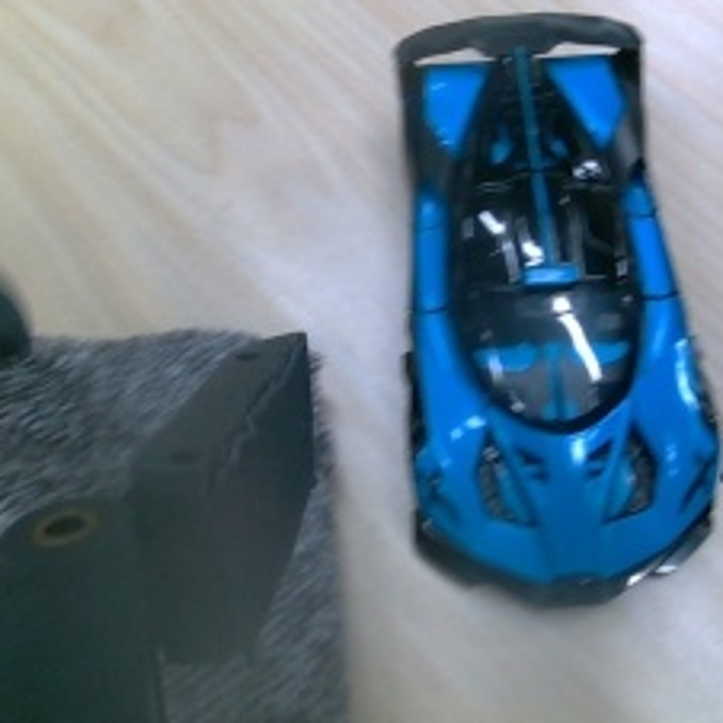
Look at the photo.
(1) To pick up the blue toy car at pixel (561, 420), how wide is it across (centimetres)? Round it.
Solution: My estimate is 6 centimetres.
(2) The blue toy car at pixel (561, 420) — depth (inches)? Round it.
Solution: 6 inches from the camera.
